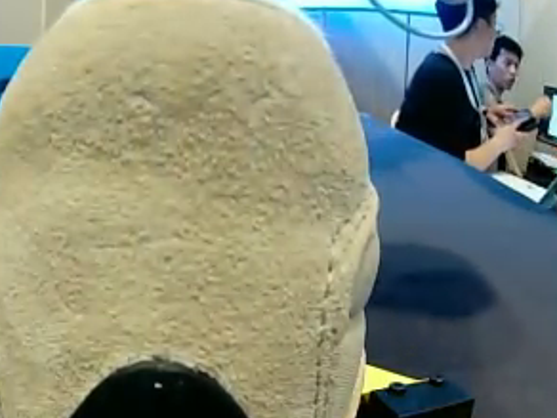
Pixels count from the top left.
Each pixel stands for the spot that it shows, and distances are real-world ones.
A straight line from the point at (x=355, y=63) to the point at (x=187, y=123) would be 87 inches long.
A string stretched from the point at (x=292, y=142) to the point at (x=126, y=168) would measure 1 inch.
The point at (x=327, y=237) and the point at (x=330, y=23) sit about 85 inches from each other.
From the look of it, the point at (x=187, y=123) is 2 inches from the camera.
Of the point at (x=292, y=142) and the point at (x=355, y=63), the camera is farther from the point at (x=355, y=63).
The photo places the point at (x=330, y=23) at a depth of 77 inches.
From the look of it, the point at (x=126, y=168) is 2 inches from the camera.
